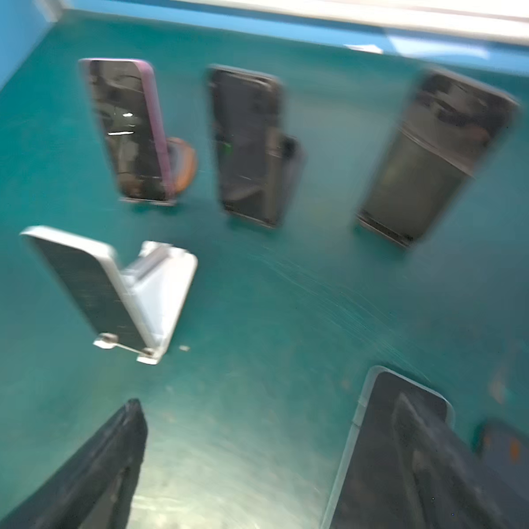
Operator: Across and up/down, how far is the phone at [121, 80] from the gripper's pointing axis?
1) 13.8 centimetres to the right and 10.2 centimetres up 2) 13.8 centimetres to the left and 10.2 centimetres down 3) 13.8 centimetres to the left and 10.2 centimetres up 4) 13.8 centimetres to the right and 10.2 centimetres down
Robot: 3)
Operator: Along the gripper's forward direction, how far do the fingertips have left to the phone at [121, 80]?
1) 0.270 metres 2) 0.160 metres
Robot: 1)
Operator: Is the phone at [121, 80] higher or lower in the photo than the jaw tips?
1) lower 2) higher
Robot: 2)
